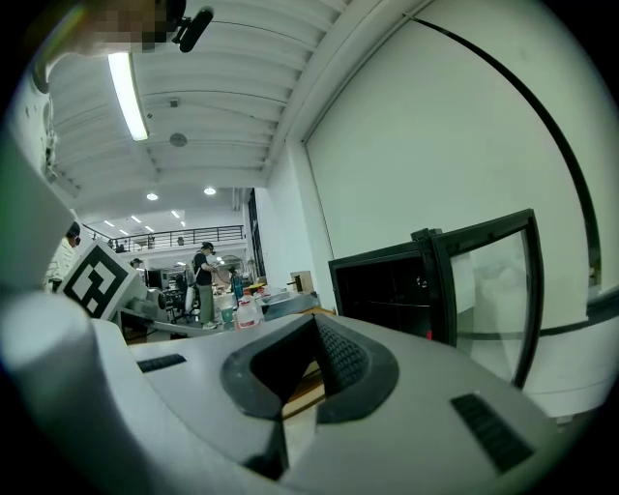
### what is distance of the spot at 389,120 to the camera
Maybe 0.72 meters.

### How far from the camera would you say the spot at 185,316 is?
About 2.34 meters.

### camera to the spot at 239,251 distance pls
Roughly 5.63 meters.

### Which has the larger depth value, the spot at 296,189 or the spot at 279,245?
The spot at 279,245, I'd say.

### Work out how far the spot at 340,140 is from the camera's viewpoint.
Roughly 1.13 meters from the viewpoint.

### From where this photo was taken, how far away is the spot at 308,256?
I'd estimate 1.41 meters.

